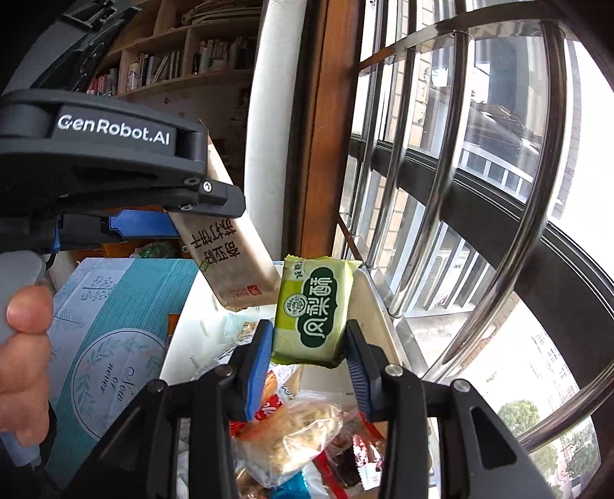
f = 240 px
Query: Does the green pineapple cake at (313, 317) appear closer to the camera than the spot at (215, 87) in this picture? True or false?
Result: true
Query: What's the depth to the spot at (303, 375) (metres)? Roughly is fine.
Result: 0.29 m
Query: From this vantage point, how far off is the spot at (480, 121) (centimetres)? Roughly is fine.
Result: 17 cm
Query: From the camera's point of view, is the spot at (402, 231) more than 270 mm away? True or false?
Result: true
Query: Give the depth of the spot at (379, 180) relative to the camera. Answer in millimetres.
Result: 434 mm
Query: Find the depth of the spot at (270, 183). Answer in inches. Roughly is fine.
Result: 24 in
